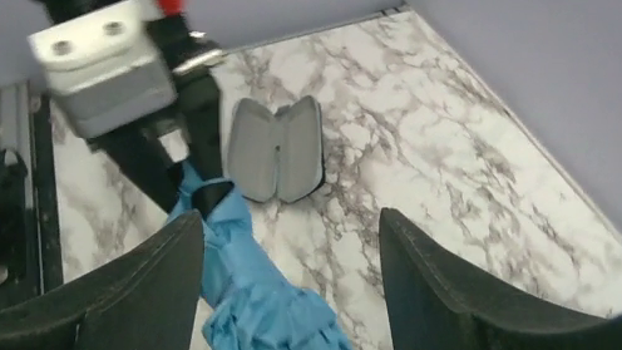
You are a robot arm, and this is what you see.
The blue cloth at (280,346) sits 24 cm from the camera.
